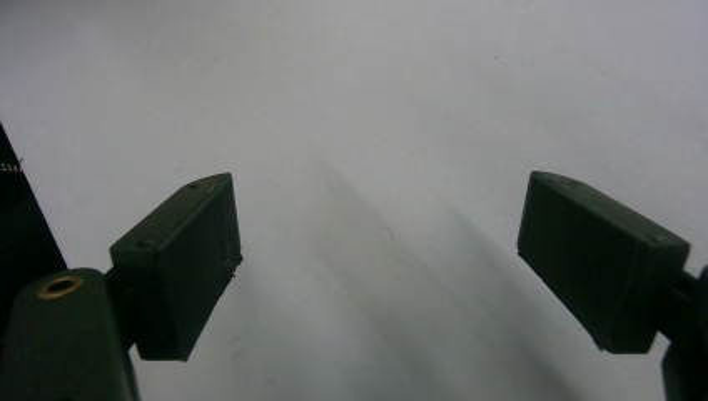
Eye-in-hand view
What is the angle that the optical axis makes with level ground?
approximately 65 deg
